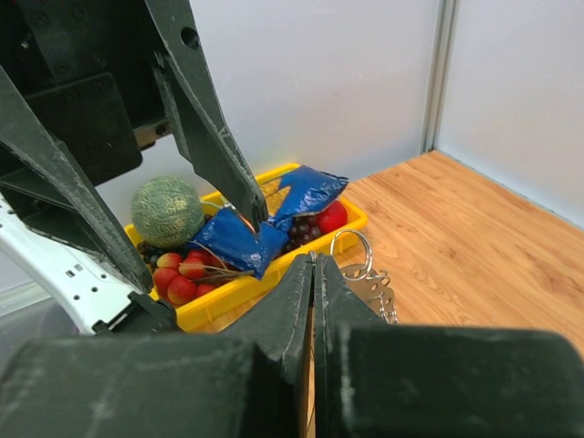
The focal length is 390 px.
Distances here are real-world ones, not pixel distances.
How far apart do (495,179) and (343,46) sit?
1.437ft

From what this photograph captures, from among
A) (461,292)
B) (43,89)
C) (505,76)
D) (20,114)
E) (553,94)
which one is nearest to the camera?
(20,114)

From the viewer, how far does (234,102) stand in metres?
0.710

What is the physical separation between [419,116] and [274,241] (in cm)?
55.3

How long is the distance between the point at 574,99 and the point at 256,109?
56.3cm

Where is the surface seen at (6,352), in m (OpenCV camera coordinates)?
(-0.420, 0.197, 0.597)

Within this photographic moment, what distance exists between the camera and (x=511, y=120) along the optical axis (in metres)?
0.767

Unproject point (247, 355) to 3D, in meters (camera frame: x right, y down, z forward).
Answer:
(-0.004, 0.013, 0.039)

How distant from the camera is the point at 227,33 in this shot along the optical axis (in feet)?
2.112

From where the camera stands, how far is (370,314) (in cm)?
8.8

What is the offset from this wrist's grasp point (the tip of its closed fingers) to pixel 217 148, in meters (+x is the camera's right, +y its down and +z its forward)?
(-0.032, -0.046, 0.013)

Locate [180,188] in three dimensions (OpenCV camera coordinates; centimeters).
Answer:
(-17.7, -4.9, 63.3)

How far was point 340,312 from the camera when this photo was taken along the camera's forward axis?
0.291 ft

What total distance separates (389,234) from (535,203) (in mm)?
318

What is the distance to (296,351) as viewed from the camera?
0.067 meters

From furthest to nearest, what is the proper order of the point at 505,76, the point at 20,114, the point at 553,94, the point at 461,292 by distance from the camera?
the point at 505,76
the point at 553,94
the point at 461,292
the point at 20,114

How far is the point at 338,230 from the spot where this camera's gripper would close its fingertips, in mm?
512

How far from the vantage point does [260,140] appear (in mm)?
774

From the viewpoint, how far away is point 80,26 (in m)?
0.156

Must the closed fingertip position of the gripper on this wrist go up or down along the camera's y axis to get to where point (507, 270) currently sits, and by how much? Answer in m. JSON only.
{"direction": "down", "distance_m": 0.069}

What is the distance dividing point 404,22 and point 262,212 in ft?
2.546

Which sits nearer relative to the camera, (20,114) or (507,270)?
(20,114)

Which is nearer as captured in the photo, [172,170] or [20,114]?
[20,114]

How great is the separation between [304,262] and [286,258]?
48.5cm

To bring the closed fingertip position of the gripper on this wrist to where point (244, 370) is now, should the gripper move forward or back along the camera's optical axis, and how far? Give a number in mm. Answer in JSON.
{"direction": "back", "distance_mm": 111}

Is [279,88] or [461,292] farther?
[279,88]

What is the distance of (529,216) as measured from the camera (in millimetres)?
736
